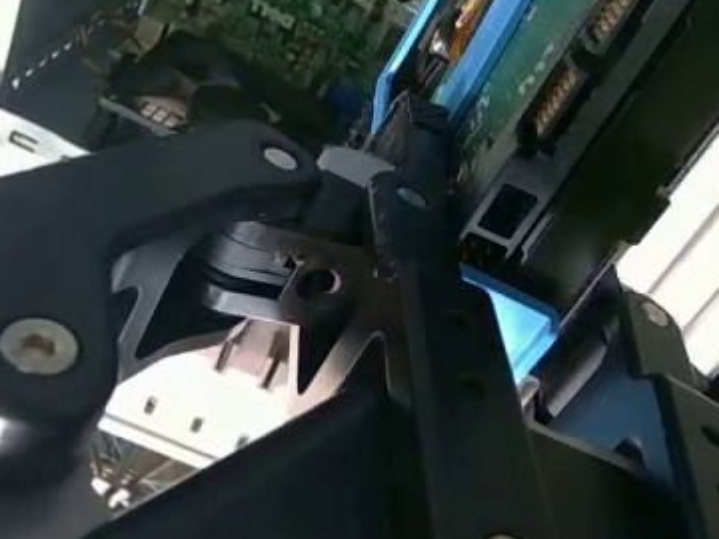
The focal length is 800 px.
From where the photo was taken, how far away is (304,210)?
4.40 inches

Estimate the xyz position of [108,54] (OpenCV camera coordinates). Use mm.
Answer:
(-123, -106, 398)

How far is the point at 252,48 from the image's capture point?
45.8cm

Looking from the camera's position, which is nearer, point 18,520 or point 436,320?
point 18,520

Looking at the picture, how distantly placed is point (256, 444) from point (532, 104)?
65 millimetres

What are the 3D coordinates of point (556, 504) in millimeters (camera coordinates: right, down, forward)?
(20, 24, 82)

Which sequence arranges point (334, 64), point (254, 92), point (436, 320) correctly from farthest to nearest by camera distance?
point (334, 64)
point (254, 92)
point (436, 320)

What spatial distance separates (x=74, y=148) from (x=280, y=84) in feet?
0.379

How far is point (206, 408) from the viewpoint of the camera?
66.2 cm

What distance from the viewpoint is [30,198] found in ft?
0.278

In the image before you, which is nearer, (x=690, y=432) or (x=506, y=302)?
(x=690, y=432)

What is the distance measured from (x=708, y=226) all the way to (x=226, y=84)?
314 mm

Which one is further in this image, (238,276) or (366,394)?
(238,276)

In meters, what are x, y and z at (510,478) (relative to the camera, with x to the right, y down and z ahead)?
(0.014, 0.019, 0.074)

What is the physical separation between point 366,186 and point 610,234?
0.038 meters

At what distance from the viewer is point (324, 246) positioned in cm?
11.0

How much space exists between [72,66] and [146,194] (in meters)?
0.316

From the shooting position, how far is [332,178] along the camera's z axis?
0.120 meters

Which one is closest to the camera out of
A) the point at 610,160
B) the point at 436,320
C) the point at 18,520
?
the point at 18,520

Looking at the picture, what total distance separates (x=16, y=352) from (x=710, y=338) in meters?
0.548

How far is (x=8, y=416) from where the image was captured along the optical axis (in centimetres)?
6.5

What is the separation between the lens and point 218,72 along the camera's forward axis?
0.392 meters

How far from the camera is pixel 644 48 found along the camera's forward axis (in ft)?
0.337
